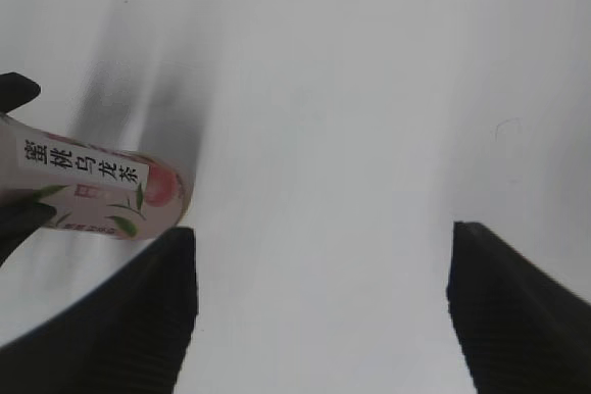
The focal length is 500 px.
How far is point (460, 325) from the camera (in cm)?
11.4
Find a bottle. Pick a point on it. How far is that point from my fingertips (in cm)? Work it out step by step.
Where the fingertips would meet: pixel (324, 261), depth ≈ 12.1 cm
Bottle: pixel (118, 194), depth ≈ 33.6 cm
Forward = object depth - fingertip depth = 33.6 - 12.1 = 21.5 cm
Right of the fingertips ≈ -13.9 cm
Down from the fingertips ≈ 0.0 cm
Straight-line distance = sqrt(forward^2 + right^2 + down^2) = sqrt(21.5^2 + (-13.9)^2 + 0.0^2) = 25.6 cm
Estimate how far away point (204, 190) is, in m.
0.37
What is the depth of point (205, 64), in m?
0.39
